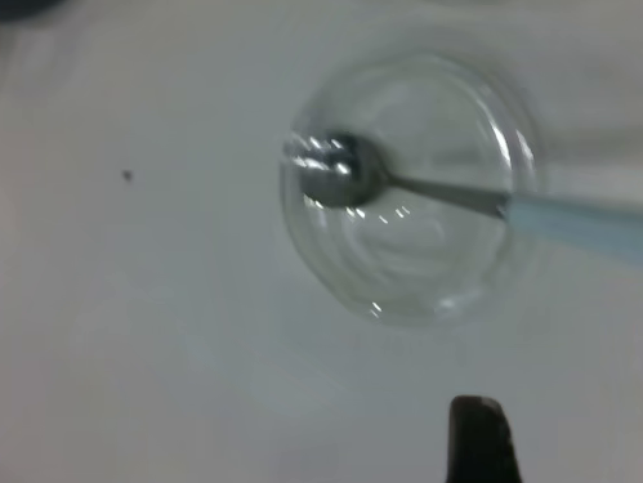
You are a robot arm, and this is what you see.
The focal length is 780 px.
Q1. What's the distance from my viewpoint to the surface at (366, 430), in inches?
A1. 11.4 in

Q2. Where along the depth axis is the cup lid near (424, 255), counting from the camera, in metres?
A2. 0.269 m

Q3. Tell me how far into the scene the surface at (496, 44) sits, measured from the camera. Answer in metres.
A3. 0.247 m

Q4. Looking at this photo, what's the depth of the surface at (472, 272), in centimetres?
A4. 26.5 cm

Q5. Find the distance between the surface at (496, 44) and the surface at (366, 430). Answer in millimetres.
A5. 144 mm

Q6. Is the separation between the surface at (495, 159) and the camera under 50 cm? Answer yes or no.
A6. Yes

